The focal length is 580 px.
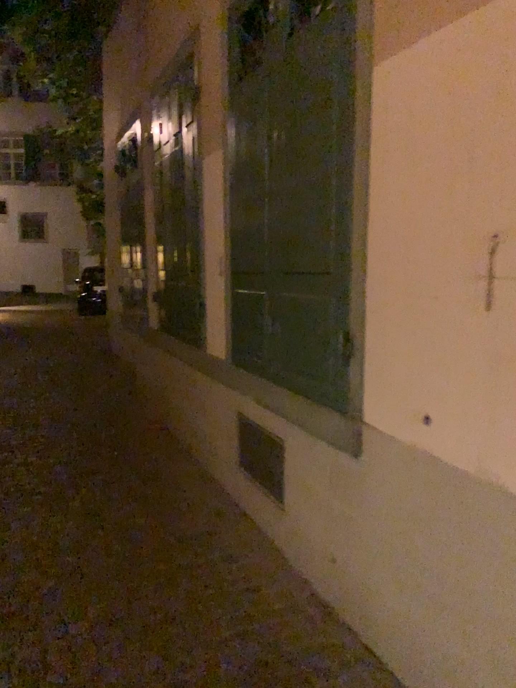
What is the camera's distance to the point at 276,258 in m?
2.93

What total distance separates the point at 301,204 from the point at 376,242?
64 centimetres

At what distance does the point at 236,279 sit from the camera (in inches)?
138

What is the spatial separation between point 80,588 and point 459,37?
2.67 metres

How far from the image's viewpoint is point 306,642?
7.41ft

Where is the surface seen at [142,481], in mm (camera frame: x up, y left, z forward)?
(-992, 785, 3947)

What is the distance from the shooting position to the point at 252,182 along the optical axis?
3.18 metres

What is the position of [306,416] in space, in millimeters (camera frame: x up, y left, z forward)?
(-364, -224, 2611)

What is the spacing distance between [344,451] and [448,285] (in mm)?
907

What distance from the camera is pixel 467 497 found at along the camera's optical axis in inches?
67.8

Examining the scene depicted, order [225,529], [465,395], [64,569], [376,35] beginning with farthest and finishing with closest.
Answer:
[225,529], [64,569], [376,35], [465,395]

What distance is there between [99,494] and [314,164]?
2.50 m

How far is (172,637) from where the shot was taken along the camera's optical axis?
2.32 metres

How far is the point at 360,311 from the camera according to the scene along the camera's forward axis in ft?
7.54

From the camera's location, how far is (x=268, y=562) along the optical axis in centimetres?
287

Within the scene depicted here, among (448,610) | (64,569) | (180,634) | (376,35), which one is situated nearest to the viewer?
(448,610)

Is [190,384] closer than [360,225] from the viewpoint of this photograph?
No

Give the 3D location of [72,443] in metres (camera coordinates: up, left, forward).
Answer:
(-0.88, 1.51, 4.71)

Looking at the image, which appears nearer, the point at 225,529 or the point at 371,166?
the point at 371,166

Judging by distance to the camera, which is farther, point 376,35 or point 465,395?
point 376,35

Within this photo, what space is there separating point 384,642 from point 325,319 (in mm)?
1288

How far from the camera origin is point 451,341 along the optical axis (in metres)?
1.75

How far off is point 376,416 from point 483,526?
24.5 inches
